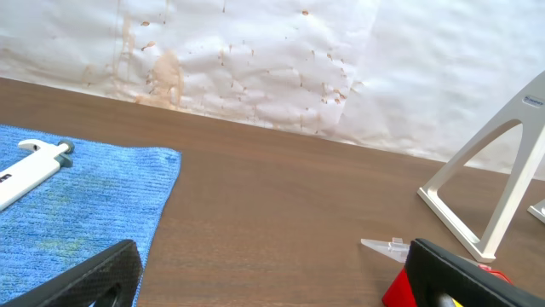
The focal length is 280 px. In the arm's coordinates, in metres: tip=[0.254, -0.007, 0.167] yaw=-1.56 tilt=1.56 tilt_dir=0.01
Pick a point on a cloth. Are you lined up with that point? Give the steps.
Cloth: at (103, 205)
Spot straight below the gripper: below the picture
Gap right in the picture ≈ -0.162 m
Gap up in the picture ≈ 0.173 m
Picture right, in the arm's axes = (cos(yaw), sin(yaw)) = (cos(-1.56), sin(-1.56)) = (0.011, -1.000)
Picture up, in the arm's axes = (-sin(yaw), cos(yaw)) = (1.000, 0.011)
Move = gap right * picture right + gap up * picture up = -0.162 * (0.011, -1.000) + 0.173 * (1.000, 0.011) = (0.171, 0.164) m
Target = tip + move = (0.254, -0.007) + (0.171, 0.164) = (0.425, 0.157) m
Distance to move = sqrt(0.171^2 + 0.164^2) = 0.237 m
Lined up (within 0.02 m)? 0.237 >= 0.02, so no
